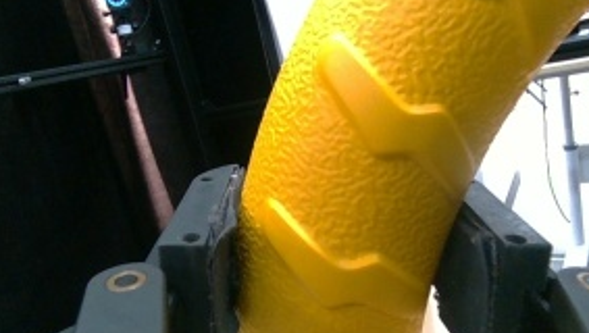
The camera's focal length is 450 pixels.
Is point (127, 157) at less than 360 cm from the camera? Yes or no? Yes.
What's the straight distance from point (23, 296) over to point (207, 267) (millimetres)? About 1366 mm.
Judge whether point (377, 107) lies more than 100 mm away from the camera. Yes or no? No.
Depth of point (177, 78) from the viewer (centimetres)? About 150.8 cm.
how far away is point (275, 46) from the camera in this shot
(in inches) About 58.7 in.
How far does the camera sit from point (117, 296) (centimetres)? About 6.5 cm.
